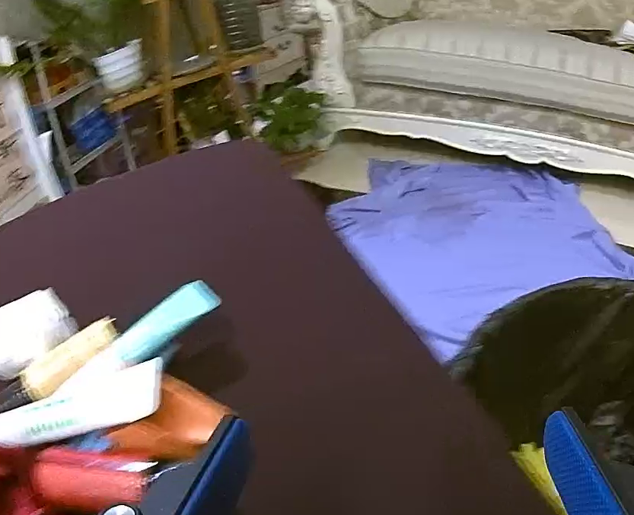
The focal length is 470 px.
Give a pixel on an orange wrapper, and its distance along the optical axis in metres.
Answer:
(178,422), 0.159 metres

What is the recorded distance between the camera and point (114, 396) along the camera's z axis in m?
0.158

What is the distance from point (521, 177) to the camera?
4.886ft

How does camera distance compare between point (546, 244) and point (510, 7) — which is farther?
point (510, 7)

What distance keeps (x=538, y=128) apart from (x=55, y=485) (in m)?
1.583

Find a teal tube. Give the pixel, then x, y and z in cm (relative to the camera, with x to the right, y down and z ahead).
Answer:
(170,323), at (-6.5, 2.8, 19.8)

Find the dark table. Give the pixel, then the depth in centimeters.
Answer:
(315, 285), 24.0 centimeters

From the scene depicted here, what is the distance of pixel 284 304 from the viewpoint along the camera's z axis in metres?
0.231

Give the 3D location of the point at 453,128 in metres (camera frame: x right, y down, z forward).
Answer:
(0.460, -0.460, 1.541)

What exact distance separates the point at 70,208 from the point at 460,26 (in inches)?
61.07

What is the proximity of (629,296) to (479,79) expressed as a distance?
4.177 feet

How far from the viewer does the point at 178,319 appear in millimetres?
200

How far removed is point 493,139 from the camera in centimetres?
148.9

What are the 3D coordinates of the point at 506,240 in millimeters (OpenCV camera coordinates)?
(530, -56, 1241)

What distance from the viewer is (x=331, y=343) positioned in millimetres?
207

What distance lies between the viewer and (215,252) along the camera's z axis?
277 mm

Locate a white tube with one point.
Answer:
[79, 411]

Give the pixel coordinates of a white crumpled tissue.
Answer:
[26, 327]

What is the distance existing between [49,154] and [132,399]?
4.211 ft

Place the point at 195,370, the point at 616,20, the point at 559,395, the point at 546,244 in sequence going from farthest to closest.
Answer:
the point at 616,20, the point at 546,244, the point at 559,395, the point at 195,370

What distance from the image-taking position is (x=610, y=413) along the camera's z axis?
13.06 inches

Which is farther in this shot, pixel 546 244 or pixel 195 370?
pixel 546 244
